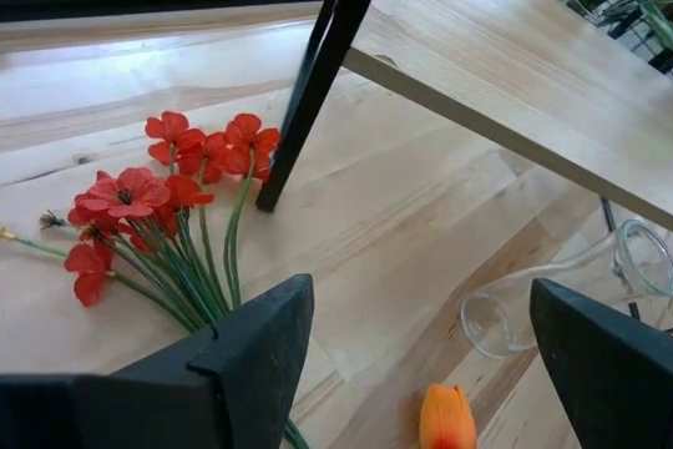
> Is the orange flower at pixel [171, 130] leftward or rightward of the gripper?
Left
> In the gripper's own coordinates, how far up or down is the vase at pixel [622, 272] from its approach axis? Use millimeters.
Down: 51 mm
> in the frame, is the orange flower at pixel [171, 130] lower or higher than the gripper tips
Higher
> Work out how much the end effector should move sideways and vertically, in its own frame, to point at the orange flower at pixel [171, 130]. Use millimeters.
Left: 154 mm, then up: 26 mm
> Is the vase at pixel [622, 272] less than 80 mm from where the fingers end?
No
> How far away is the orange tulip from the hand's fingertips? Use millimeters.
173 mm
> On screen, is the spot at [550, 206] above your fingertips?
Yes
